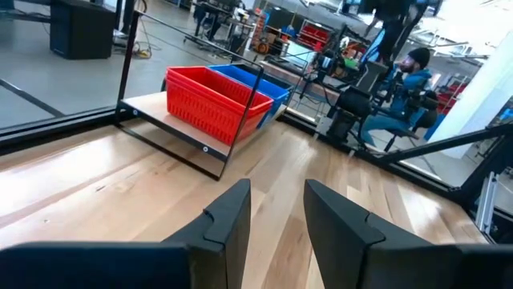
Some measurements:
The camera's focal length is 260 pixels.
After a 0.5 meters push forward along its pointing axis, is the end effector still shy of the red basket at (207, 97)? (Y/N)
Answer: N
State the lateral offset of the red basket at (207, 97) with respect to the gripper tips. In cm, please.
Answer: Left: 8.6 centimeters
